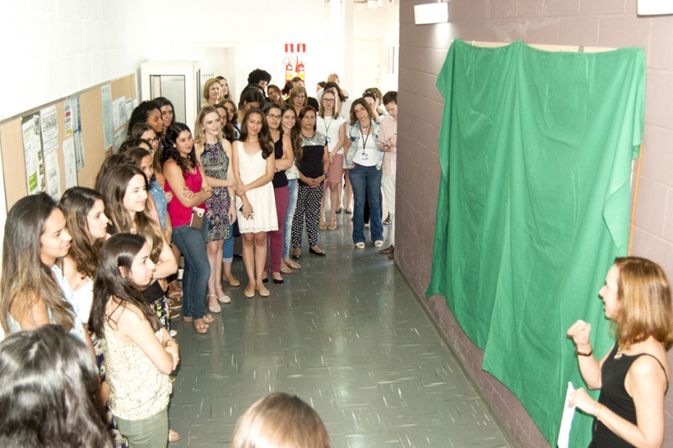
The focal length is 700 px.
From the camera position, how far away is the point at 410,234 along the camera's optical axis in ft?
20.0

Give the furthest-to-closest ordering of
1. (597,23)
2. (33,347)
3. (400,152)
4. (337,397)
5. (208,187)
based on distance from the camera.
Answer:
1. (400,152)
2. (208,187)
3. (337,397)
4. (597,23)
5. (33,347)

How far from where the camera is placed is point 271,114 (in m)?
5.90

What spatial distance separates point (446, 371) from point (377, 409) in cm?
68

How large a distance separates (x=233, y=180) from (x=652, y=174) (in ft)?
12.1

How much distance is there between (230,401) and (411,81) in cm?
306

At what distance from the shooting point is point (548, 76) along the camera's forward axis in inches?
121

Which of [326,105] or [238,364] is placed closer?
[238,364]

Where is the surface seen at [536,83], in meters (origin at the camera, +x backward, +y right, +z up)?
(-3.20, 0.92, 0.64)

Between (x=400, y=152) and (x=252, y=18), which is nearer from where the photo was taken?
(x=400, y=152)

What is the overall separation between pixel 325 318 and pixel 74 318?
2.97 meters

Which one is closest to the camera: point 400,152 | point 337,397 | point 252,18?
point 337,397

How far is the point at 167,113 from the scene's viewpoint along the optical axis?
5.66m

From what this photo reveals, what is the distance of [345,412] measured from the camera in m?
4.13

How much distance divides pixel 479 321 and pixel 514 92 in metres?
1.41

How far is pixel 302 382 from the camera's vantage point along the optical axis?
177 inches

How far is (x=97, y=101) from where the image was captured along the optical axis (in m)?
4.88

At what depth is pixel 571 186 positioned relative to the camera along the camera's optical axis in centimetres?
287

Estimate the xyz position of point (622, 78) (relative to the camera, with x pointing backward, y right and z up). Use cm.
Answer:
(-254, 104, 53)

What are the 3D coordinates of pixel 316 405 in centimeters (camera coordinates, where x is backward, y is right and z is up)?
(-420, -12, -109)

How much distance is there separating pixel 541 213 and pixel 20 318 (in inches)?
86.5

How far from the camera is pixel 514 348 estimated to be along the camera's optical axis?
3576 mm

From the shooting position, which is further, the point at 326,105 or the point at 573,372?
the point at 326,105
